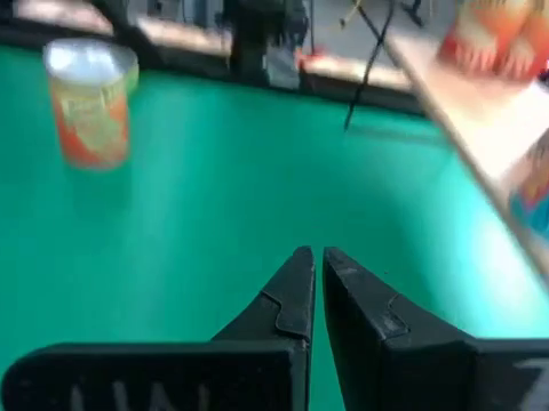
In this image, point (9,203) is behind point (405,364) by roughly twenty-nine centimetres.
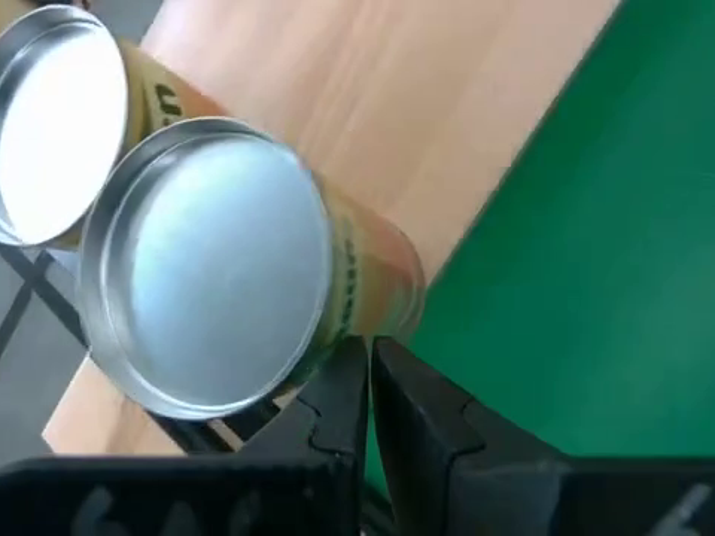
In this image, point (544,106) is behind point (253,267) by roughly seven centimetres.
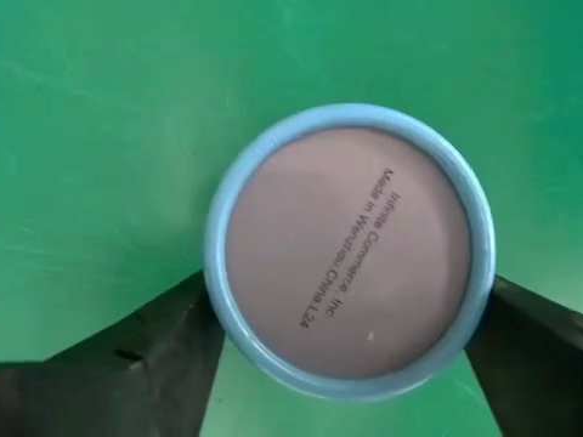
In this image, point (558,282) is behind point (463,199) by roughly seven centimetres.
